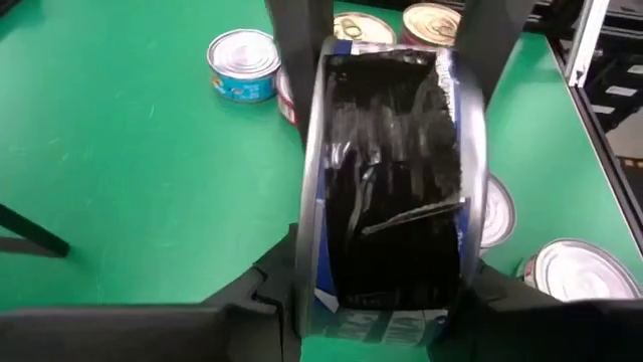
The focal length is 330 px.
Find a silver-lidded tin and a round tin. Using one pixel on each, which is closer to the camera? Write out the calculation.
Silver-lidded tin: at (500, 207), depth ≈ 28.3 cm
Round tin: at (244, 61), depth ≈ 34.4 cm
Comparison: 28.3 < 34.4
Closer: silver-lidded tin
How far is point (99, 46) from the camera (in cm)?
38.6
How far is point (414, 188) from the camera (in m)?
0.064
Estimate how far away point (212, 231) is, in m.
0.280
